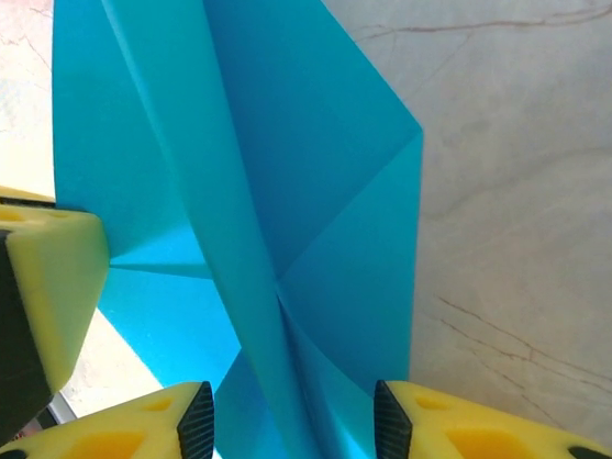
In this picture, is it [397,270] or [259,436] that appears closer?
[397,270]

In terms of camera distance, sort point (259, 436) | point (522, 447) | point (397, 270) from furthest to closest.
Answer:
point (259, 436), point (397, 270), point (522, 447)

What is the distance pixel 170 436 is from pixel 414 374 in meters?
0.052

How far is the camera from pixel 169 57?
0.289ft

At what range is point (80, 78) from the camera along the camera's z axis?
9.8 cm

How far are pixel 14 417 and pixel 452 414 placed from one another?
0.263 feet

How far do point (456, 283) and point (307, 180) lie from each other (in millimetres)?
37

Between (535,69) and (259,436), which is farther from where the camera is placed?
(259,436)

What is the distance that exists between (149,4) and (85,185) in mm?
45

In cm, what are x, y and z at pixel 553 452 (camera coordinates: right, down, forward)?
(3.5, 3.2, 6.2)

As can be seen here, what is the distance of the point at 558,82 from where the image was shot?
0.065 metres

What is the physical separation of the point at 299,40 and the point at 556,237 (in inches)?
2.37

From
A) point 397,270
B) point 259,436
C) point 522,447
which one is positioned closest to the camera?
point 522,447

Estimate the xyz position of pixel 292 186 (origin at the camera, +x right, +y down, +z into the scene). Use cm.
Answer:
(-0.3, -1.0, 9.6)

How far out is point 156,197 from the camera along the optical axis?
0.342 ft

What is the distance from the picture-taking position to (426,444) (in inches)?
2.50

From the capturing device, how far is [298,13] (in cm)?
8.8

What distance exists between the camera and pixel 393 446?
0.077 metres

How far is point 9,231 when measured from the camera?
0.238 ft

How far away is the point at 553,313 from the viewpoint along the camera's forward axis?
0.072 meters

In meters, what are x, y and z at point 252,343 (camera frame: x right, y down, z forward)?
(-0.012, 0.025, 0.095)

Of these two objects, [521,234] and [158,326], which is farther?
[158,326]

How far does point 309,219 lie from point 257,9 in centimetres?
4.6
